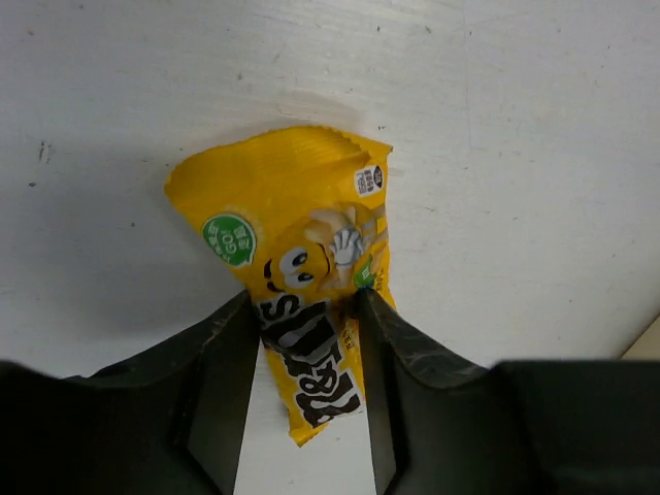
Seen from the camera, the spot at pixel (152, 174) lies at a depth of 12.0 centimeters.
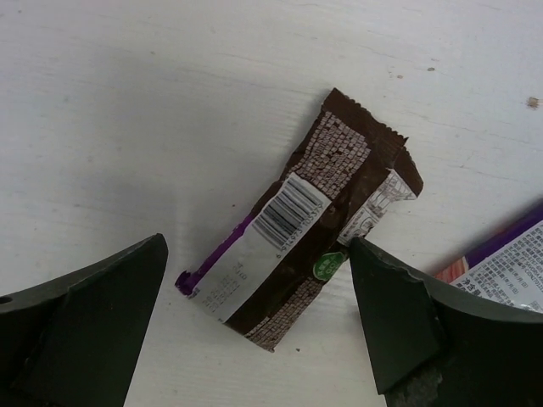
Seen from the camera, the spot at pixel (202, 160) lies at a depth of 15.3 centimeters.
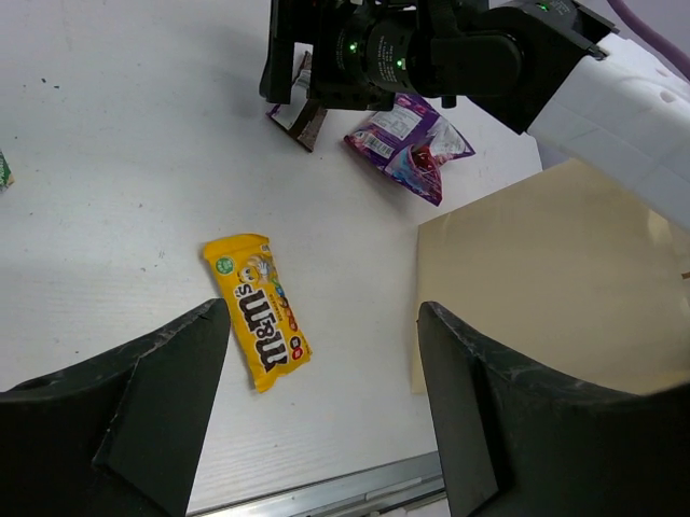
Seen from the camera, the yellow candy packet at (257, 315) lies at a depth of 36.9 centimeters.
